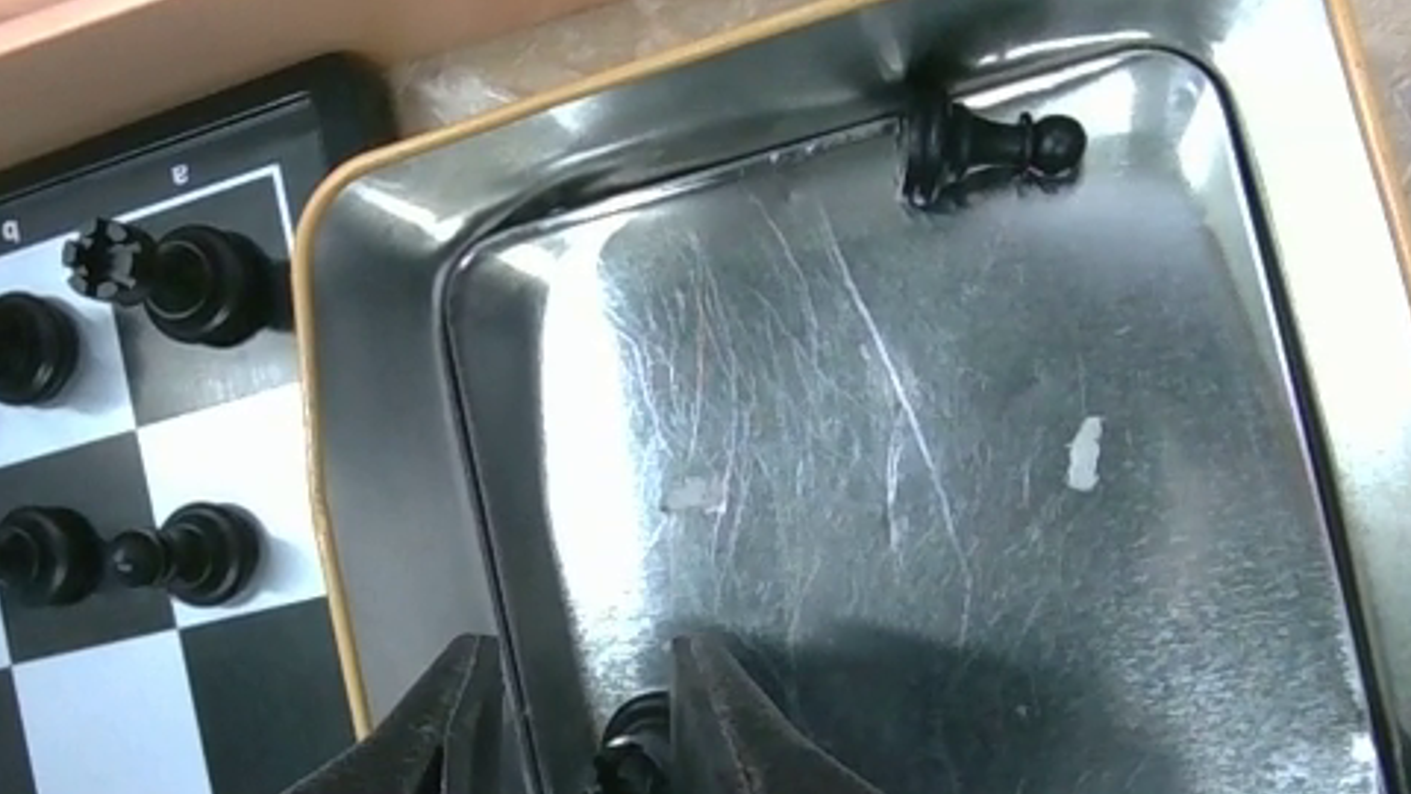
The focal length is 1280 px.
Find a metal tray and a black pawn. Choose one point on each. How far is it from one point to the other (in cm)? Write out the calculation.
Metal tray: at (1009, 451), depth ≈ 17.5 cm
Black pawn: at (195, 554), depth ≈ 18.6 cm
Difference in the image plane ≈ 11.6 cm
Depth difference = 18.6 - 17.5 = 1.1 cm
Total distance = √(difference in the image plane² + depth difference²) = √(11.6² + 1.1²) = 11.7 cm
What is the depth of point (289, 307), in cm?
19.0
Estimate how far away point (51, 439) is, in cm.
20.1
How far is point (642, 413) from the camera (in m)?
0.19
